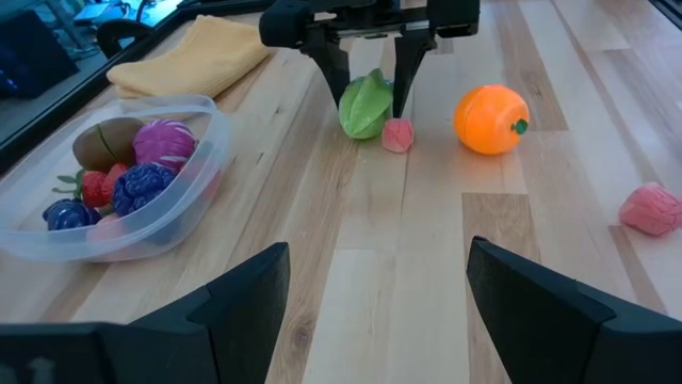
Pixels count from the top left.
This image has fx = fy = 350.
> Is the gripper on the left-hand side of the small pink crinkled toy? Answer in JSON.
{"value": true}
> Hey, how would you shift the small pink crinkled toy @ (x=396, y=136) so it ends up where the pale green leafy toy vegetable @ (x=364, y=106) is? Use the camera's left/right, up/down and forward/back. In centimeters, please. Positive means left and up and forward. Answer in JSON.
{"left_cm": 2.7, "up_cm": 2.9, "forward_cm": 1.0}
